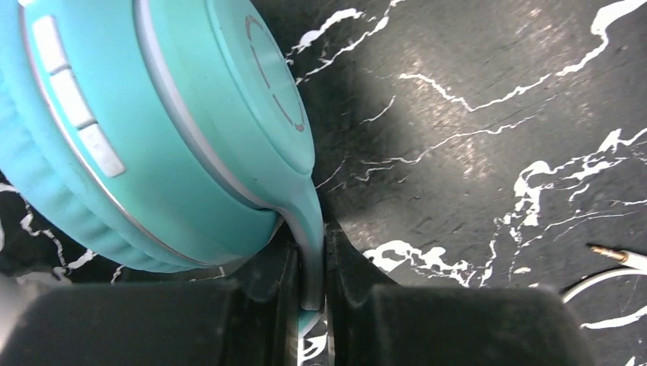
Camera-to-spot at pixel (506, 138) range? -> 13.4 centimetres
How far does the spot at pixel (140, 191) lie from the point of view of this shot? -> 8.0 centimetres
Let me know the depth of the spot at pixel (461, 97). -> 12.9 centimetres
What's the z-distance of the spot at pixel (617, 280) from the camera? -> 15.7 centimetres
Estimate the distance between the camera and the spot at pixel (553, 155). -> 13.5 centimetres
What depth does the camera see the spot at pixel (613, 325) at? -> 16.7 centimetres
Estimate the camera's range to the spot at pixel (619, 207). -> 14.2 centimetres
How far does the spot at pixel (461, 97) sit from the spot at pixel (140, 191)? -> 11.8 centimetres
